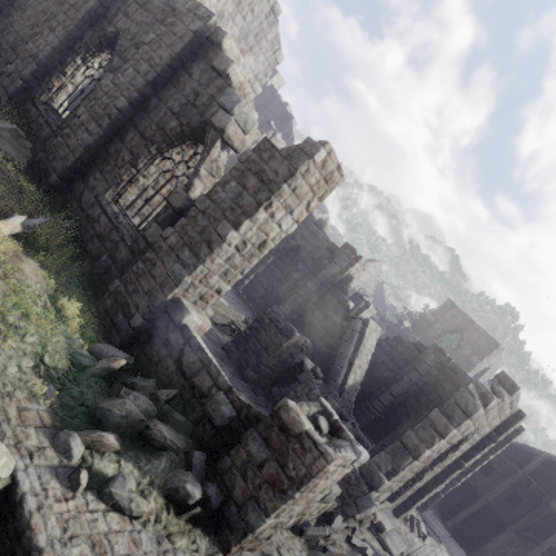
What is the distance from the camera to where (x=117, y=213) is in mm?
12170

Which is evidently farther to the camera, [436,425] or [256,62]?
[256,62]

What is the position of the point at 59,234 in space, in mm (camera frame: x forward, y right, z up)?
(10077, -4493, 844)

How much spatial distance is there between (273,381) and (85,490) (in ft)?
31.9

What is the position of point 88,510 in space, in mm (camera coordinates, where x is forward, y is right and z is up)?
(6027, -2446, -3011)

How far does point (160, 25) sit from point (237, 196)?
6833mm

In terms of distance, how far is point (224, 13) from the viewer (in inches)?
939

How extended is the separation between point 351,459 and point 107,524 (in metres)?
3.98

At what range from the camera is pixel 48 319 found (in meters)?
8.51

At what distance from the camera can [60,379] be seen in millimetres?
7737

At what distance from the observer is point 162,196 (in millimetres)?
15606

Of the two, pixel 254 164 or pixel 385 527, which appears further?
pixel 385 527

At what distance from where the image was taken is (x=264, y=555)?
875 cm

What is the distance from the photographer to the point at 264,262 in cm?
2728

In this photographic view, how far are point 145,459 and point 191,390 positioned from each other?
2115 millimetres

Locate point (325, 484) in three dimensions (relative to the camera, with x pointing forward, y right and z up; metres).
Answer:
(8.17, 0.81, -3.55)

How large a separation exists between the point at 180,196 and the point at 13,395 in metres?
5.99

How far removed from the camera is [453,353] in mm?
41846

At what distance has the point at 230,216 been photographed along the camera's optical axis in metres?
10.2

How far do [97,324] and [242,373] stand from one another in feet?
17.2

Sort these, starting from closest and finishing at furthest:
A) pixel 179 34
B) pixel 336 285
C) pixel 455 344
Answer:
pixel 179 34
pixel 336 285
pixel 455 344

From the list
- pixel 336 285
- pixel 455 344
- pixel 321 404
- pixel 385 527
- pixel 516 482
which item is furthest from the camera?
pixel 455 344

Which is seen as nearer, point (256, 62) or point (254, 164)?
point (254, 164)
